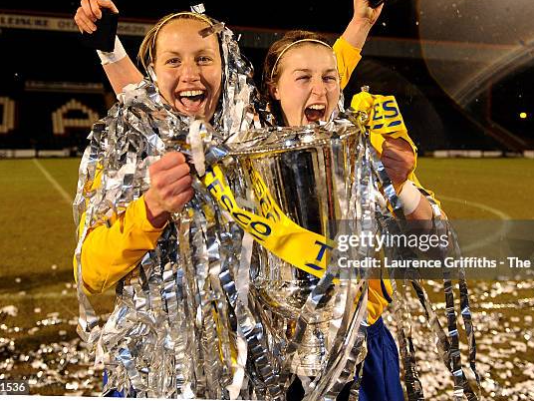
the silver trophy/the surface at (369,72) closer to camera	The silver trophy.
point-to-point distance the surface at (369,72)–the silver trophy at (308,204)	80 centimeters.
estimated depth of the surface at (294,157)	168 centimeters.
